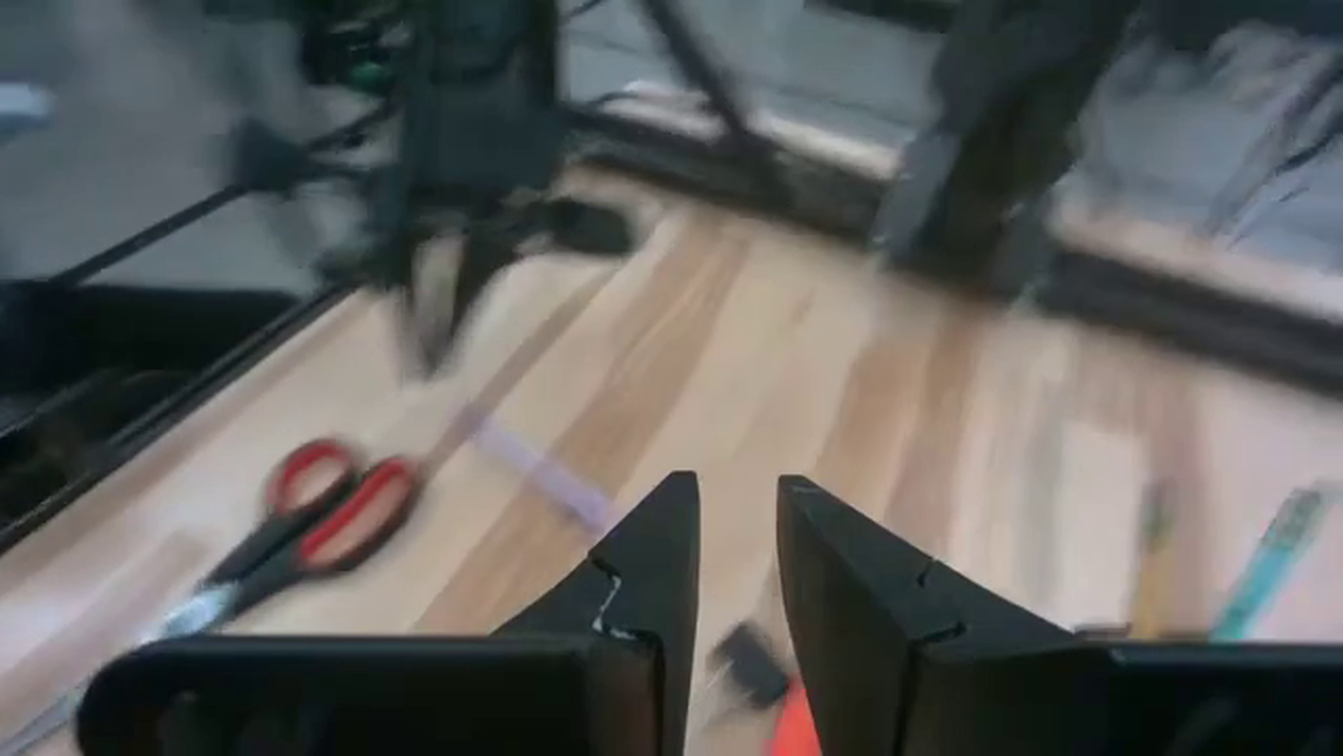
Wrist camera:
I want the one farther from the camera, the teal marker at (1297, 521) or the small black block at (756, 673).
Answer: the teal marker
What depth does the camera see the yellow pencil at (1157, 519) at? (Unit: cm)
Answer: 37.2 cm
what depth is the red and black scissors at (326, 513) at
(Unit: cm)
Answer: 32.9 cm
